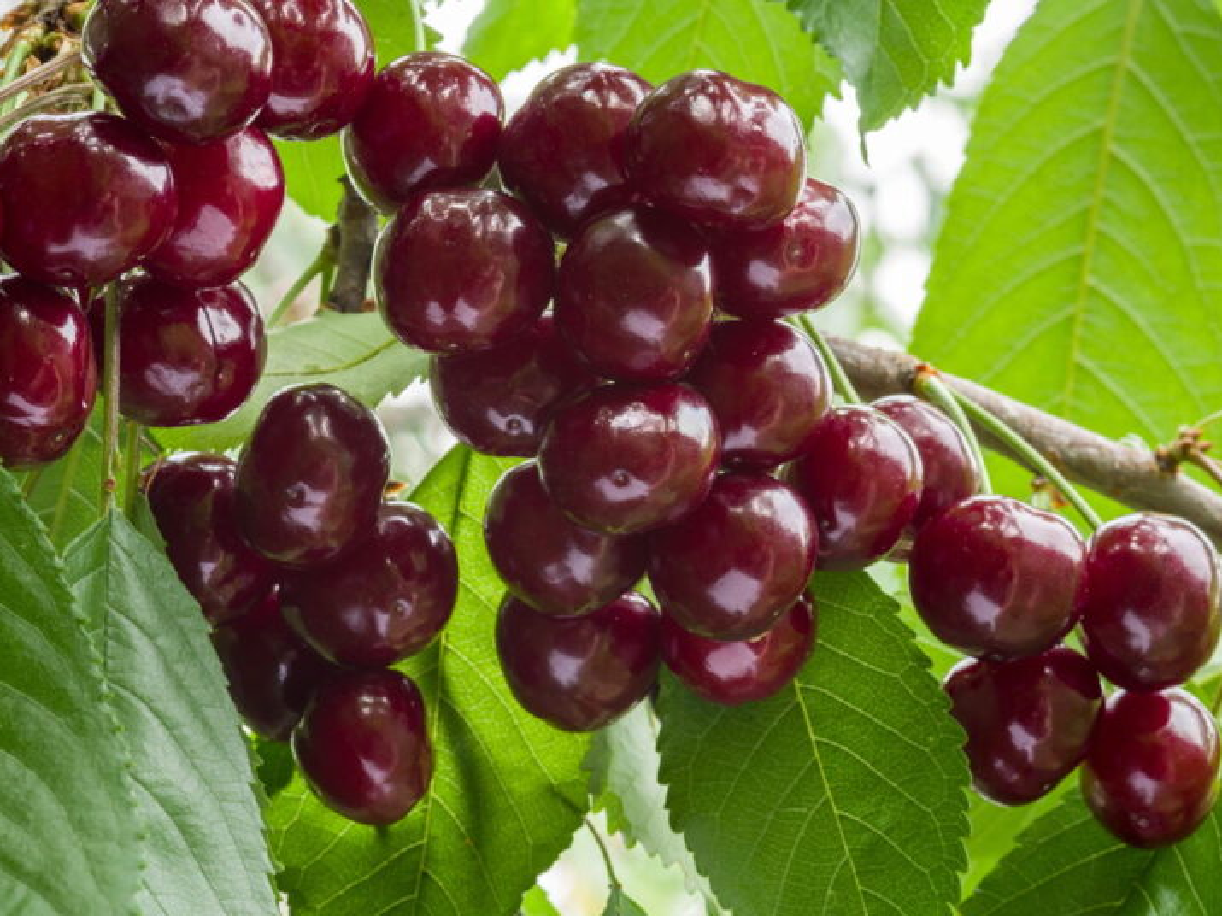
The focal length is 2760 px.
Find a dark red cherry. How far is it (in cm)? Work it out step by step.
Pixel: (81, 197)
Endpoints: (4, 200), (176, 195)
Apparent size = √((176 − 4)² + (200 − 195)²) = 172 px
True size ≈ 2.2 cm
Depth = focal length × true size ÷ apparent size = 2760 × 2.2 ÷ 172 = 35.3 cm
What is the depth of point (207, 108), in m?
0.360
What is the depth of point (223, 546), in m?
0.410
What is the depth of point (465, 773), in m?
0.435
